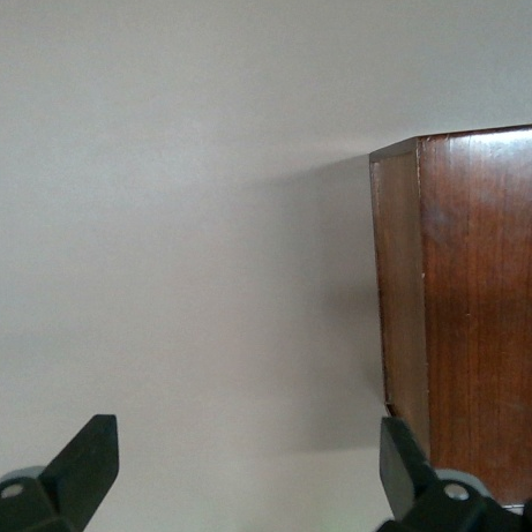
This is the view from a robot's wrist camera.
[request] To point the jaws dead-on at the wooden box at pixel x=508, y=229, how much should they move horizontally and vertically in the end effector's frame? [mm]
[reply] Move the gripper 200 millimetres to the right and 79 millimetres up.
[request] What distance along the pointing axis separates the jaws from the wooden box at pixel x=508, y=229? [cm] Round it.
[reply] 21 centimetres in the pointing direction.
